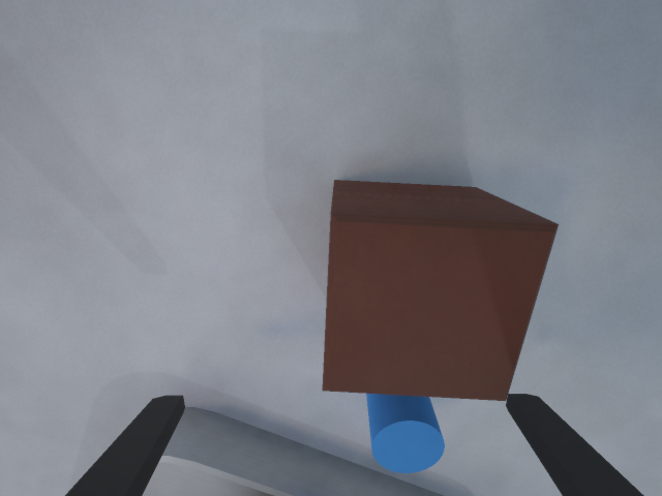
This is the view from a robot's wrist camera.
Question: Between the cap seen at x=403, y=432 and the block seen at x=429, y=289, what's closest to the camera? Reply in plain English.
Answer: In the depth comparison of the cap seen at x=403, y=432 and the block seen at x=429, y=289, the closer one is the block.

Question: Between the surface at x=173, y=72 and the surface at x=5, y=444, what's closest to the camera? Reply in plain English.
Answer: In the depth comparison of the surface at x=173, y=72 and the surface at x=5, y=444, the closer one is the surface at x=173, y=72.

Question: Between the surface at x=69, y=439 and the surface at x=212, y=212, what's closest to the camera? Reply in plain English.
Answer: In the depth comparison of the surface at x=69, y=439 and the surface at x=212, y=212, the closer one is the surface at x=212, y=212.

